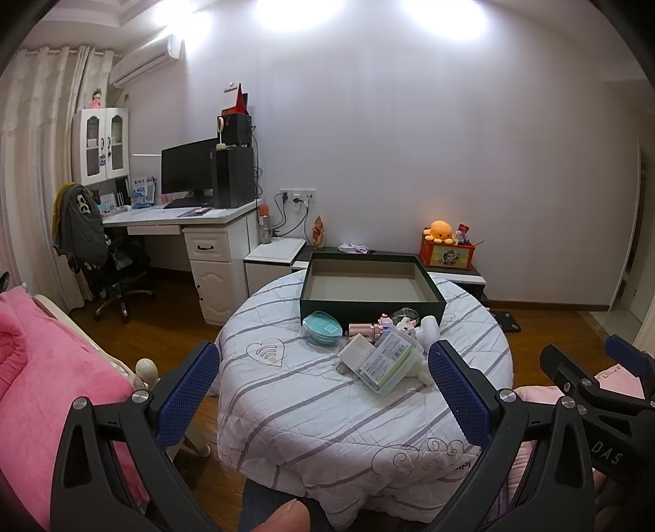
Please report the distance between the lens and point column 350, row 84. Use metres.

1.30

Quick one: depth of point column 448, row 112, in metres?

1.26

I want to know how far point column 370, row 406 is from the camera. Use metres.

0.30

I'd like to know how much farther point column 154, row 300 is than point column 215, row 263 from where the camera is. Use metres.

0.40

Distance, point column 370, row 406 to point column 215, row 263, in metres?

1.26

In three-dimensional space, how far apart are point column 350, row 84 and point column 448, row 112, in metres?

0.67

Based on this photo, what's the distance between point column 455, row 200 and point column 495, row 266, in metres?

0.63

